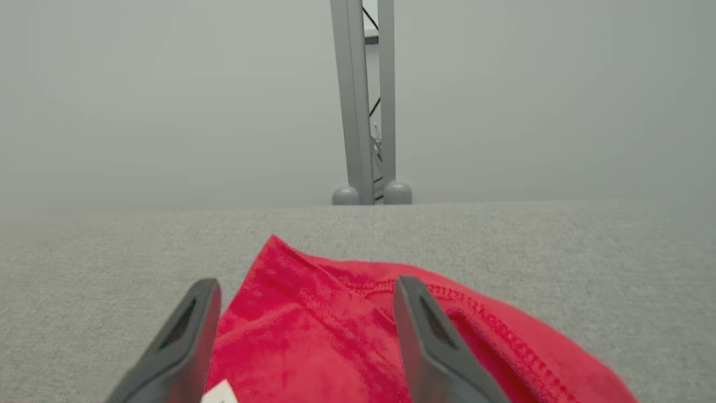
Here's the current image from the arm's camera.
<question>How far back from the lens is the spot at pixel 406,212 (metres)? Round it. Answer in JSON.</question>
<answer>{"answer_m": 0.31}</answer>
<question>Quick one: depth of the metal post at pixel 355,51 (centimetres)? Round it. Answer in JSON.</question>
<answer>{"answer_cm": 55}</answer>
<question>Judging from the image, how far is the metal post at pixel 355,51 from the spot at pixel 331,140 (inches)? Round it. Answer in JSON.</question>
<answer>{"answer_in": 5}</answer>
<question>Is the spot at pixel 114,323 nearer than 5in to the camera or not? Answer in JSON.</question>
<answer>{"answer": false}</answer>
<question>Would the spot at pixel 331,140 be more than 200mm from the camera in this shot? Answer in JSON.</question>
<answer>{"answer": true}</answer>
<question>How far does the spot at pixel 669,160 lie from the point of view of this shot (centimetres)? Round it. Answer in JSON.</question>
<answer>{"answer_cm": 58}</answer>
